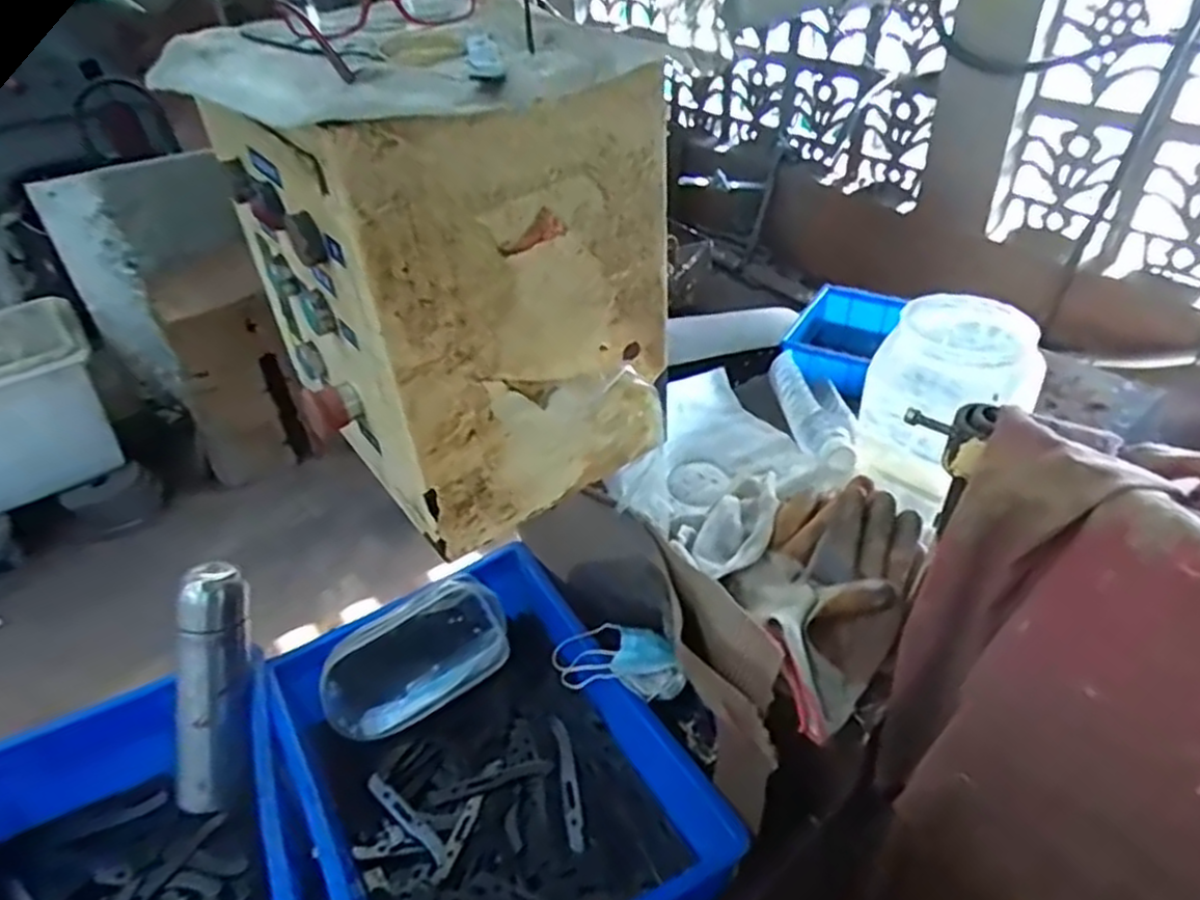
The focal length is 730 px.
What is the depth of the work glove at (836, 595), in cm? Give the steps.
Endpoints: (917, 516), (788, 686)
Actual span: about 16.8 cm
Apparent span = sqrt((917 - 788)^2 + (686 - 516)^2) = 213 px
Distance from the camera = focal length * actual span / apparent span = 730 * 16.8 / 213 = 57.6 cm
